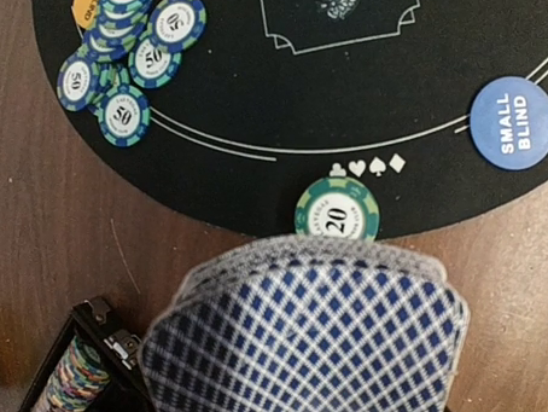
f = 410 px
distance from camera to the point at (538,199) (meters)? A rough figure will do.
0.18
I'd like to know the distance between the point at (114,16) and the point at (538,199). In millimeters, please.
277
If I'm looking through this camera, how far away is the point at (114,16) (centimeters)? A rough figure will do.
23
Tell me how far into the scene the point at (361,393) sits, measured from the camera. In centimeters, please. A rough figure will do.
6
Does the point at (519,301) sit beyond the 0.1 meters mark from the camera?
yes
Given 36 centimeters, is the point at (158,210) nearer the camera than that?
yes
